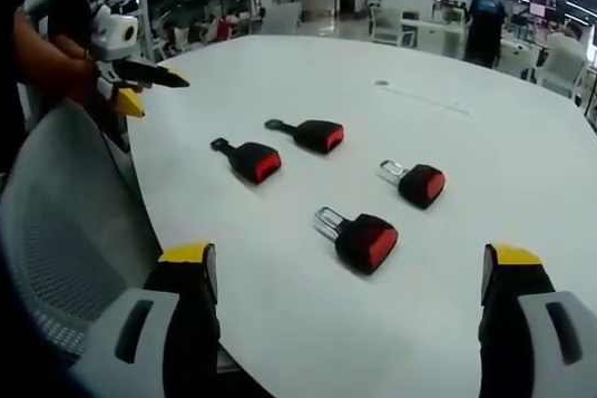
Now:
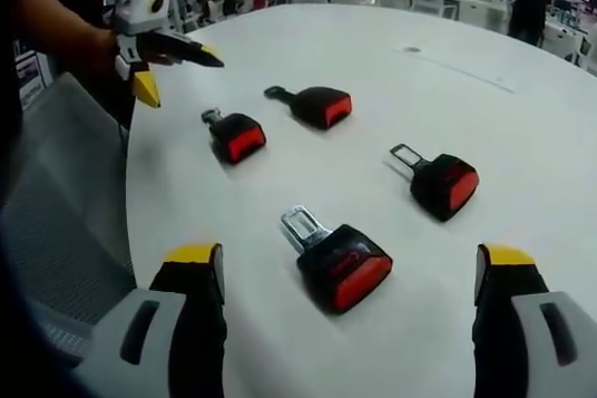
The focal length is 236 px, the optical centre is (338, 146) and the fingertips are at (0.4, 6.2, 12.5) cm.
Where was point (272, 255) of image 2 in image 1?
[308, 243]
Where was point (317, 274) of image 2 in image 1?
[352, 245]
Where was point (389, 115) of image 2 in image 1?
[372, 139]
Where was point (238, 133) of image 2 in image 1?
[260, 158]
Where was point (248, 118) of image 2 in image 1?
[264, 146]
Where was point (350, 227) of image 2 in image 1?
[367, 215]
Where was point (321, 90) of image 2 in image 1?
[319, 123]
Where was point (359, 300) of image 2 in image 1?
[379, 263]
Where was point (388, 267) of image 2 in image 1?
[395, 238]
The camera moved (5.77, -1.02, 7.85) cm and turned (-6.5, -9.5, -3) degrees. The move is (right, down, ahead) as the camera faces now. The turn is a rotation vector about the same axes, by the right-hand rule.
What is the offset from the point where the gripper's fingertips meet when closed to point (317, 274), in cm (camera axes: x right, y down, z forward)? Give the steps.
Match in image 1: (352, 245)
Lens distortion: large, but it has little effect on this depth
Corrected for the turn = (352, 245) rotated by (6.5, 9.5, 3) degrees = (386, 218)
Parallax in x = 386 - 317 = 69 px
Pixels from centre = 386 - 338 = 48 px
Depth = (focal length · move right - pixels from centre · move ahead) / parallax = (236 · 5.77 - 48 · 7.85) / 69 = (1361.72 - 376.8) / 69 = 984.92 / 69 = 14.3 cm
Right of the camera ≈ -1.4 cm
Down from the camera ≈ 8.8 cm
Offset = (right, down, depth) - fingertips = (-1.4, 8.8, 14.3) - (0.4, 6.2, 12.5) = (-1.8, 2.6, 1.8) cm
Would the fingertips close on that exact spot? no
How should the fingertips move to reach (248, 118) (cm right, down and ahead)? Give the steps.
Match in image 1: (264, 146)
Lens distortion: small
Corrected for the turn = (264, 146) rotated by (6.5, 9.5, 3) degrees = (306, 117)
Parallax in x = 306 - 248 = 58 px
Pixels from centre = 306 - 338 = -32 px
Depth = (focal length · move right - pixels from centre · move ahead) / parallax = (236 · 5.77 - (-32) · 7.85) / 58 = (1361.72 - (-251.2)) / 58 = 1612.92 / 58 = 27.8 cm
Right of the camera ≈ -11.2 cm
Down from the camera ≈ -3.5 cm
Offset = (right, down, depth) - fingertips = (-11.2, -3.5, 27.8) - (0.4, 6.2, 12.5) = (-11.6, -9.7, 15.3) cm
Would the fingertips close on that exact spot? no
